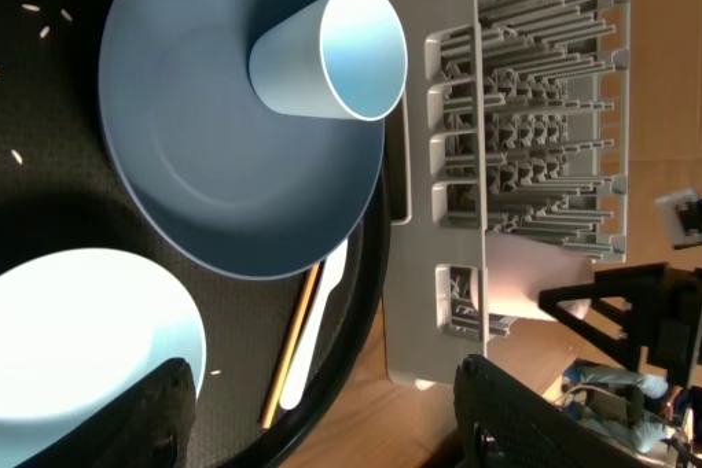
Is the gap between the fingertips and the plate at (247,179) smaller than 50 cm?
yes
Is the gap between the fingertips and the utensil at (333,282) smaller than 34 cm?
yes
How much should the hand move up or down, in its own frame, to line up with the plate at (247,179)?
down 3.6 cm
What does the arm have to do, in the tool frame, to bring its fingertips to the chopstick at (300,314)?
left 2.0 cm, down 14.2 cm, forward 20.6 cm
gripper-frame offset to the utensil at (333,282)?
right 0.6 cm, down 13.2 cm, forward 23.5 cm
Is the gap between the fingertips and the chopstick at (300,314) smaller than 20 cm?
no
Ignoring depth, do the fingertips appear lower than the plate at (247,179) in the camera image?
yes
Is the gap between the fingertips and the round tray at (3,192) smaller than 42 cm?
yes
